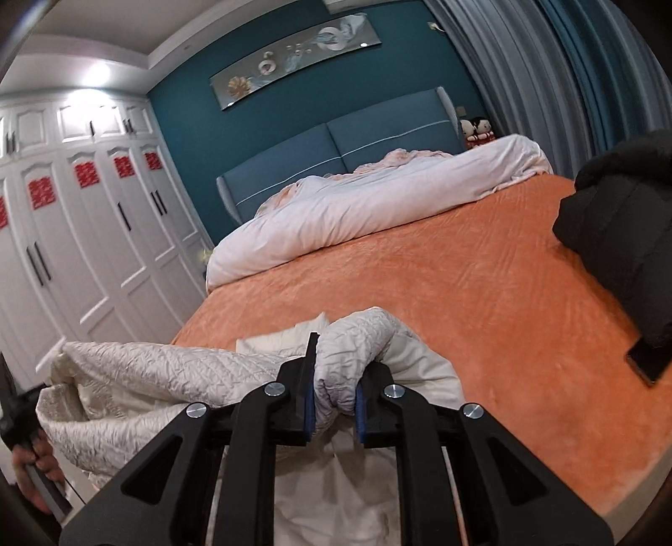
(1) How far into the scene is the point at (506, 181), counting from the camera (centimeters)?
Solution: 81.9cm
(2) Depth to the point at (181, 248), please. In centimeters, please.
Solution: 172.3cm
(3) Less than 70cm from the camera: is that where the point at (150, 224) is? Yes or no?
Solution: no
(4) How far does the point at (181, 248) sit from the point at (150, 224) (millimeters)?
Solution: 334mm
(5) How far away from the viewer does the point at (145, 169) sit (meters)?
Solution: 1.459m
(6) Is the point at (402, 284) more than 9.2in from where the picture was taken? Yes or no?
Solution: yes
